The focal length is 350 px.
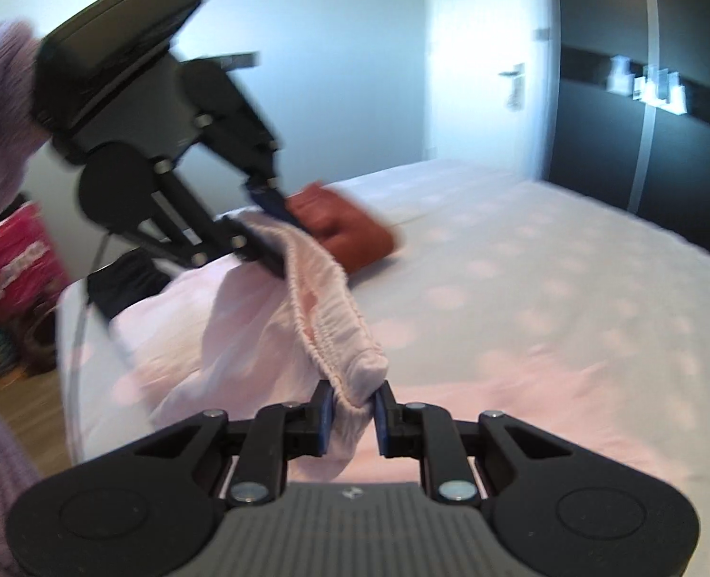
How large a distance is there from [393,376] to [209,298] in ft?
1.066

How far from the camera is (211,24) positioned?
1.320 m

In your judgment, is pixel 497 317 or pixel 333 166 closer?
pixel 497 317

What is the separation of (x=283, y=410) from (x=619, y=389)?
58.1 centimetres

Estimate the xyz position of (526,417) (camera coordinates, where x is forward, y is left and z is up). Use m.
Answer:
(0.423, -0.234, -0.173)

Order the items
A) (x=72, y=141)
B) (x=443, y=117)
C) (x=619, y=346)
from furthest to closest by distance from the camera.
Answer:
(x=443, y=117) > (x=619, y=346) > (x=72, y=141)

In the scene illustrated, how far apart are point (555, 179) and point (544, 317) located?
198.0 cm

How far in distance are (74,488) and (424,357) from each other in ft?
1.690

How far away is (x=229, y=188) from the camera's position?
1.762 meters

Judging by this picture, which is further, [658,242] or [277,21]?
[277,21]

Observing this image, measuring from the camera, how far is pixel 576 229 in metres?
0.973

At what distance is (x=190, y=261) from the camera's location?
0.198 m

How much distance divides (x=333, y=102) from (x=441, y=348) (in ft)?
6.296

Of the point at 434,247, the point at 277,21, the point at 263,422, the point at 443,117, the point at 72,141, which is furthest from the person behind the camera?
the point at 443,117

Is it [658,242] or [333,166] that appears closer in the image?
[658,242]

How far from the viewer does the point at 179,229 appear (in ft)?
0.635

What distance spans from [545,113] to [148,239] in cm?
252.3

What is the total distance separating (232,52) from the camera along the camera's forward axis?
146.1 cm

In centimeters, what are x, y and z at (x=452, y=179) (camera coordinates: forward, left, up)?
(134.4, -38.9, 43.7)

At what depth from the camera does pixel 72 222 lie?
1.267 meters

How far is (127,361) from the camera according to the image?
51.7cm

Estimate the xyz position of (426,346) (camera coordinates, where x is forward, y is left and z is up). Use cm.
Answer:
(54.7, -11.2, -9.0)

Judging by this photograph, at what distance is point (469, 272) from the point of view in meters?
0.738
